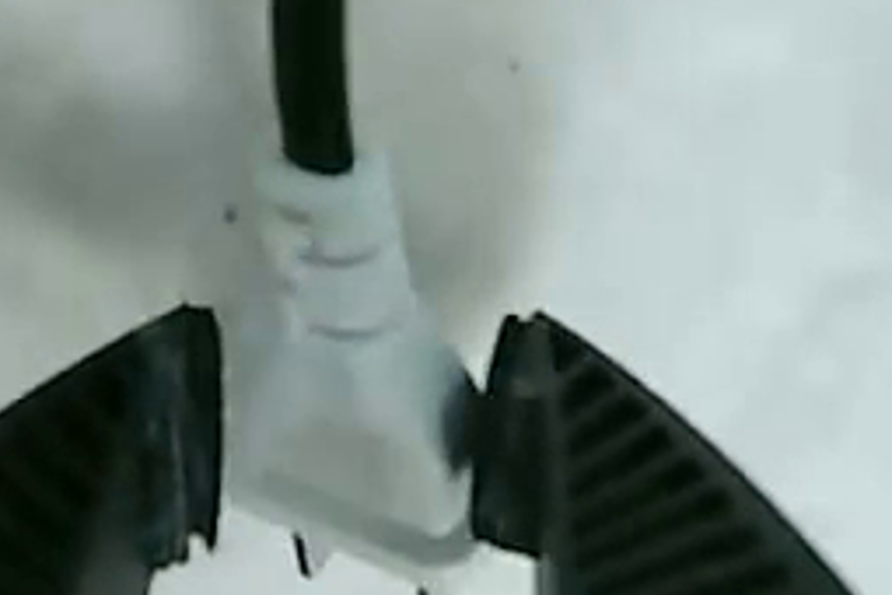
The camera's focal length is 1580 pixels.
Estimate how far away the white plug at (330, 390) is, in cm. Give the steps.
Actual size ≈ 1.9 cm
Edges: (229, 390), (473, 390)
Apparent size = 473 − 229 = 244 px
Depth = focal length × actual size ÷ apparent size = 1580 × 1.9 ÷ 244 = 12.3 cm
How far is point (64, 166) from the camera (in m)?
0.124
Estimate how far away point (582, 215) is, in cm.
12.3
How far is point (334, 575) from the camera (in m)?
0.162
